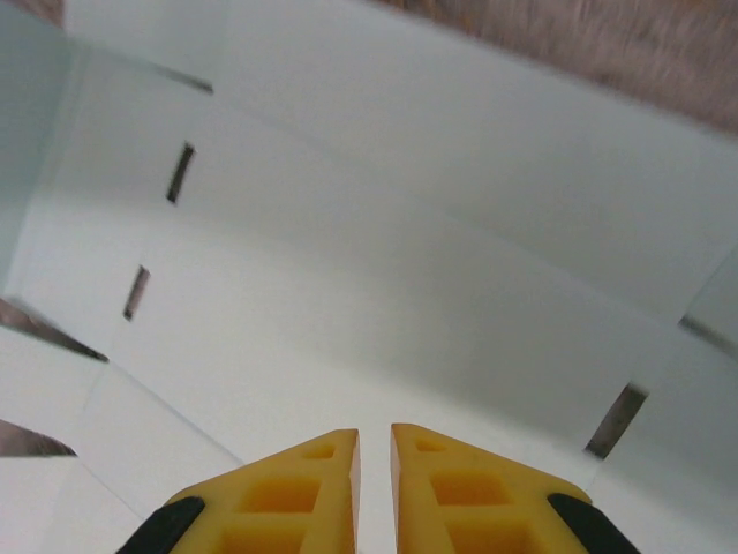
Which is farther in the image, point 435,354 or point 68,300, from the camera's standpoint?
point 68,300

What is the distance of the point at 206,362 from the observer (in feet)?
0.49

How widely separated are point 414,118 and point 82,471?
17.5cm

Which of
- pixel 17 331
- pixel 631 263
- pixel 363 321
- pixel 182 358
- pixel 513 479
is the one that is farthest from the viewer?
pixel 17 331

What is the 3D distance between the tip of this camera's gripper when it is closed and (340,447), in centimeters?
1.6

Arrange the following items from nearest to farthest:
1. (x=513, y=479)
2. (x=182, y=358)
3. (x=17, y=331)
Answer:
(x=513, y=479)
(x=182, y=358)
(x=17, y=331)

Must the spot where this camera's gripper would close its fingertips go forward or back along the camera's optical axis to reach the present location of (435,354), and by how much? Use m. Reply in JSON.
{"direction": "forward", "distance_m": 0.034}

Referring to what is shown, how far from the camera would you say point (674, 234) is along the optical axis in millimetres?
109

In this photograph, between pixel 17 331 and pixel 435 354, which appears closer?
pixel 435 354

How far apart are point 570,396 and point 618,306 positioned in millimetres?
26

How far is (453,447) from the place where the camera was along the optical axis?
8.0 centimetres

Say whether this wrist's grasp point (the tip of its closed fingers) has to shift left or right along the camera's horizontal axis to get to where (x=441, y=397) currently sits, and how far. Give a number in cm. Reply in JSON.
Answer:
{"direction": "right", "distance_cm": 1.9}

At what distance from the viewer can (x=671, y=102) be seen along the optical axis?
0.11 m

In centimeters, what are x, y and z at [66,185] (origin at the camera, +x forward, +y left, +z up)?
(16.9, 11.6, 3.5)

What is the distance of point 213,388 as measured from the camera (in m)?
0.15

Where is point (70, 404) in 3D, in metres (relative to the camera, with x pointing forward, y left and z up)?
(0.170, 0.114, -0.048)

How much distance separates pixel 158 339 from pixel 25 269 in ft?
0.23

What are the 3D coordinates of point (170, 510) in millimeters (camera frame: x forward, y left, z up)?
(61, 27, -32)

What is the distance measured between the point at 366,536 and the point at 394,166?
110 mm

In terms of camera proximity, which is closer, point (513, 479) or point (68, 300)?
point (513, 479)

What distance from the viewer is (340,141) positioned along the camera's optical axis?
5.31 inches

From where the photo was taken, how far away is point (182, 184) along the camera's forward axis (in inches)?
6.02

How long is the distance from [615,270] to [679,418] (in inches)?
1.53

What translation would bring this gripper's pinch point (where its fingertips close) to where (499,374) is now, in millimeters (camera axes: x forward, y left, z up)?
(29, -34, 9)

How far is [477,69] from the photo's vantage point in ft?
0.40

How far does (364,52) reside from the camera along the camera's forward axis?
0.434 ft

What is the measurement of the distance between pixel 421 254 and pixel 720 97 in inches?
3.16
